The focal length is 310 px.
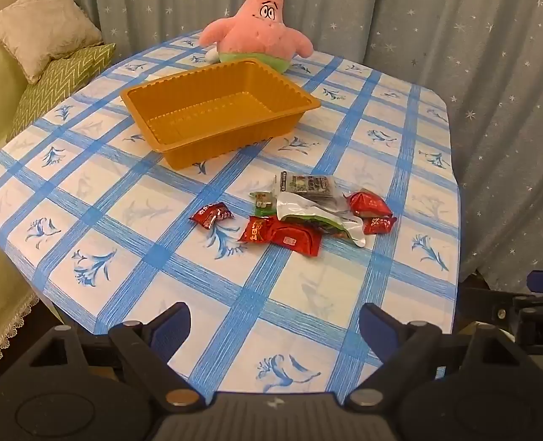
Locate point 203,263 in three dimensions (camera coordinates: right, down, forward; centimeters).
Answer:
(-7.5, 4.7, 34.1)

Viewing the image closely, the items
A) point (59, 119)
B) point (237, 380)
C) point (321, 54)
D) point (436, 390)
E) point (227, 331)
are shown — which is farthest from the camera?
point (321, 54)

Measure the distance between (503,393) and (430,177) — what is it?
502mm

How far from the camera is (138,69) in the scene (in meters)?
0.658

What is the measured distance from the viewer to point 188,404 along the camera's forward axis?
5.6 centimetres

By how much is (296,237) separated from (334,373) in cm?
15.5

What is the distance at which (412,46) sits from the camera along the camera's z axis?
0.758 m

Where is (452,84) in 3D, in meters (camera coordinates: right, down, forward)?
(0.527, -0.403, 0.745)

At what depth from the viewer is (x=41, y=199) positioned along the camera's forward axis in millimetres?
374

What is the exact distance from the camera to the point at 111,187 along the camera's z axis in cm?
40.2

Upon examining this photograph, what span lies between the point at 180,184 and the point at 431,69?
2.565ft

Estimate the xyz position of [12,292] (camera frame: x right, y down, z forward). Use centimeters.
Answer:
(-88.4, 23.5, 77.8)

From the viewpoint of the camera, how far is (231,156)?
46.7cm

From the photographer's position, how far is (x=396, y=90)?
2.340 feet

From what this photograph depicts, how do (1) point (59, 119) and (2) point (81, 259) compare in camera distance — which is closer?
(2) point (81, 259)

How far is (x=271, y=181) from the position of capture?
1.440ft

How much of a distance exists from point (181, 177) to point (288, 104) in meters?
0.230

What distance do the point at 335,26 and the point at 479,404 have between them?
931 mm

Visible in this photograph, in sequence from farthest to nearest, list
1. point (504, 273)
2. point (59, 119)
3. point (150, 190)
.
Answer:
point (504, 273)
point (59, 119)
point (150, 190)

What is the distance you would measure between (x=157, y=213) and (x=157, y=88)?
0.254 meters

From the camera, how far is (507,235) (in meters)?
1.029

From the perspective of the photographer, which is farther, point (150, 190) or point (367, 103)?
point (367, 103)

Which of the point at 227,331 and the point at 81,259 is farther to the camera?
the point at 81,259
